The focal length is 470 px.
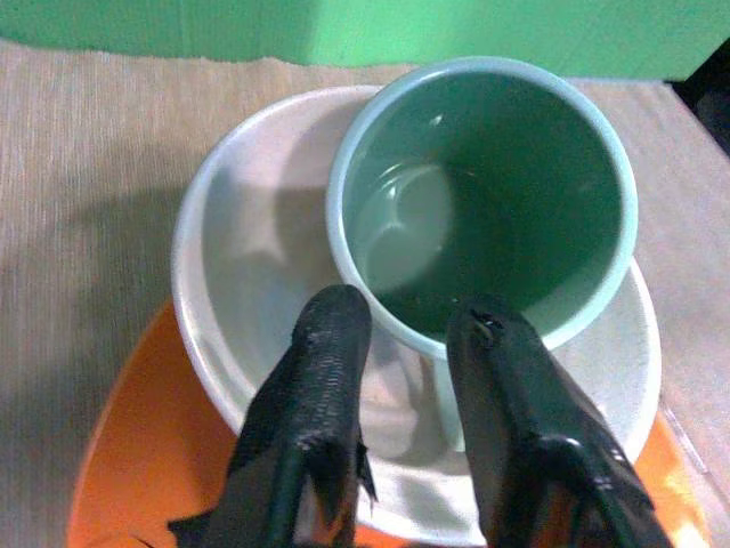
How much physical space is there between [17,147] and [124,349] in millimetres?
111

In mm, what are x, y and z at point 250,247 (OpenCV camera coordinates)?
(-43, -10, 168)

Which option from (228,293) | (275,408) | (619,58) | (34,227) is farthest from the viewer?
(619,58)

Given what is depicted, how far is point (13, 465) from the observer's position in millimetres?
159

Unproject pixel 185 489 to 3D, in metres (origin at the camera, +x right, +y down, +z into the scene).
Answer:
(-0.062, 0.072, 0.156)

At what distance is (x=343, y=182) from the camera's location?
13.5 cm

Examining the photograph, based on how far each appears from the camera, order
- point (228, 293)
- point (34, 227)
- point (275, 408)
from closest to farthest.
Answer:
point (275, 408), point (228, 293), point (34, 227)

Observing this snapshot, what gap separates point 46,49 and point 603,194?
0.262 meters

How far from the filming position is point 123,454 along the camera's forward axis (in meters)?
0.158

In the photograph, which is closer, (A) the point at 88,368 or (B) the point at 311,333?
(B) the point at 311,333

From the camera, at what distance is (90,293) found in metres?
0.190

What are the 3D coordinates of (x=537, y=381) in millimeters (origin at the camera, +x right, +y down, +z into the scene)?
(25, 15, 67)

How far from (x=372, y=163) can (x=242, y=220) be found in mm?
51

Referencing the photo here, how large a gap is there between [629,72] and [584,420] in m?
0.402

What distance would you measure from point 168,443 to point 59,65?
0.648 ft

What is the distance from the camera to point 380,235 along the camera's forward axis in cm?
17.5

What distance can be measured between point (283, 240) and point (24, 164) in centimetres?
13.0

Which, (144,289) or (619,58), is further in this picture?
(619,58)

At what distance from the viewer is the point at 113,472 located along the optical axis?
0.155 metres

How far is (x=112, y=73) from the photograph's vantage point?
0.778 ft

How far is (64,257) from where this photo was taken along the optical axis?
0.194m

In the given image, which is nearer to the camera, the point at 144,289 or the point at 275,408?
the point at 275,408

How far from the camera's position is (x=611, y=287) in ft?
0.444
